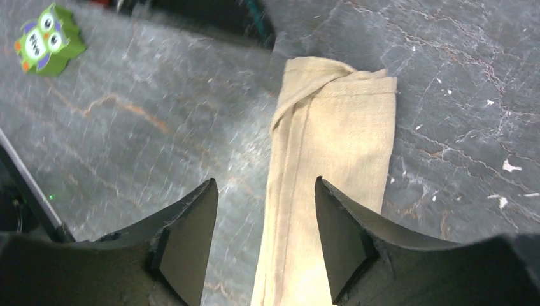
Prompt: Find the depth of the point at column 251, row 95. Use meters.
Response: Around 0.239 m

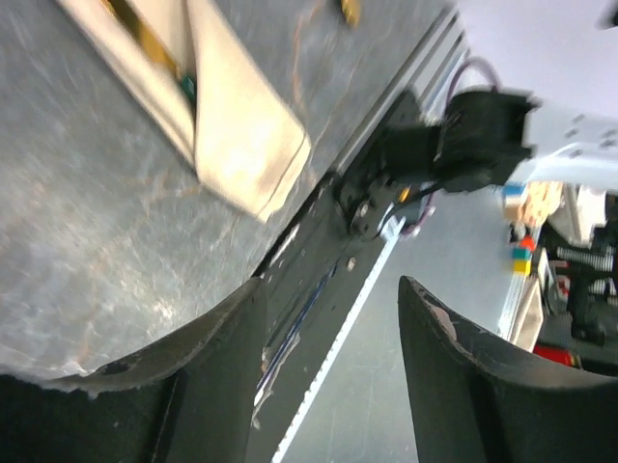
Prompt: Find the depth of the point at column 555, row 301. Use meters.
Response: Around 3.382 m

